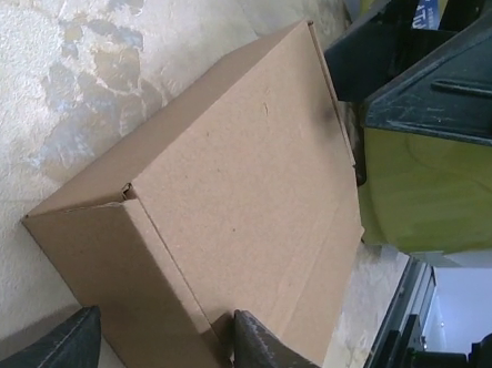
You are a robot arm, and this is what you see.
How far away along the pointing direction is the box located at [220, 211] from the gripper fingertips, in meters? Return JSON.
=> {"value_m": 0.027}
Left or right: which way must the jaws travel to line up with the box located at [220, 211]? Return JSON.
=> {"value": "right"}
